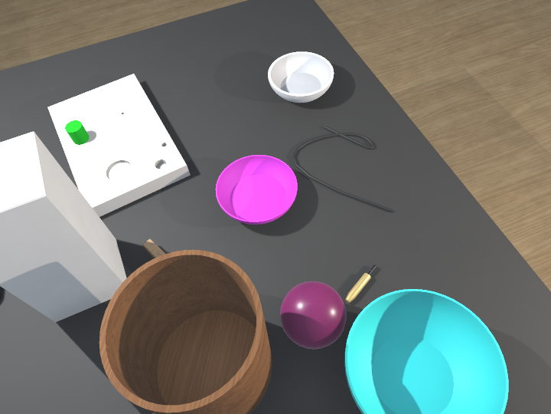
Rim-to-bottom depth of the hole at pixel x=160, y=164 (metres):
0.008 metres
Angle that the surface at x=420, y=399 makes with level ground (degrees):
0 deg
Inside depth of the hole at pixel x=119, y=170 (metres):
0.004 metres
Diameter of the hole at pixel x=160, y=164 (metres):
0.014 metres
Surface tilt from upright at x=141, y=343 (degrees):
1 deg
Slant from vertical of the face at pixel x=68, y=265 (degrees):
0 deg
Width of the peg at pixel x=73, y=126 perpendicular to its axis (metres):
0.019 metres
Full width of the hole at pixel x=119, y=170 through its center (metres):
0.030 metres
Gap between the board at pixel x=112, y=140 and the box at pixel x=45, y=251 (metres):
0.036 metres
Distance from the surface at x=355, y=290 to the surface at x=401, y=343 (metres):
0.062 metres
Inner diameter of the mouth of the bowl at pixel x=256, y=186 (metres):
0.086 metres
